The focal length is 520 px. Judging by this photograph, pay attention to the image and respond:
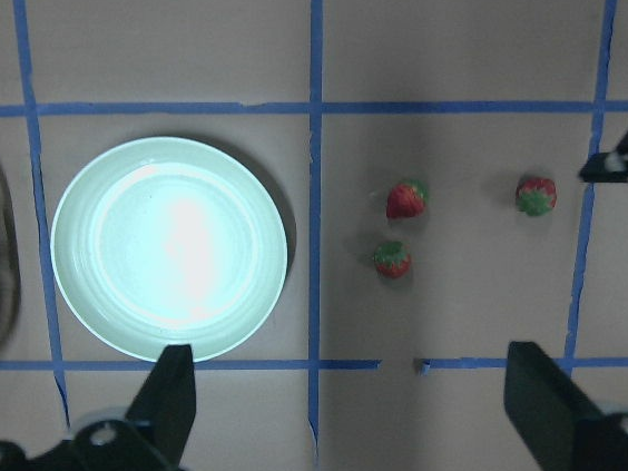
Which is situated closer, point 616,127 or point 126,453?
point 126,453

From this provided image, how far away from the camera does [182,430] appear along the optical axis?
13.1cm

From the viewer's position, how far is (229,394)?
49.5 centimetres

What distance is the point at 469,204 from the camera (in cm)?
45.6

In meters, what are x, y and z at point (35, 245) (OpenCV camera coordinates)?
(-0.247, 0.009, 0.459)

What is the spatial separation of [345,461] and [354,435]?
0.097 feet

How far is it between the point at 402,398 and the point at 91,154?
35.8cm

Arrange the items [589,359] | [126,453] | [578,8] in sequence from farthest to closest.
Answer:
1. [589,359]
2. [578,8]
3. [126,453]

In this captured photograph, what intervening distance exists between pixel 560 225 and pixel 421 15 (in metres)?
0.218

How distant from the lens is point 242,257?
455 mm

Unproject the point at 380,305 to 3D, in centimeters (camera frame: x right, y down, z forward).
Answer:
(6.0, 6.4, 47.6)

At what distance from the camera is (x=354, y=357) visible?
1.600 ft

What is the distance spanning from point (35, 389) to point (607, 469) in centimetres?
52.2

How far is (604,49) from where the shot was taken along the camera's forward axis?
42.7 centimetres

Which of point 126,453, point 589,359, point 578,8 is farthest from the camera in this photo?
point 589,359

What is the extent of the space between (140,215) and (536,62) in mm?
355

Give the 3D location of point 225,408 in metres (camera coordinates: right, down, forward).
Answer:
(-0.085, 0.165, 0.498)

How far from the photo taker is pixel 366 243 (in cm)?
46.3

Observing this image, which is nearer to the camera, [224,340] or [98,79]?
[98,79]

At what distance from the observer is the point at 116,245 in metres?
0.451

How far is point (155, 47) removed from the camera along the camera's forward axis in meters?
0.422

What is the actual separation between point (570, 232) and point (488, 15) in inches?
7.89
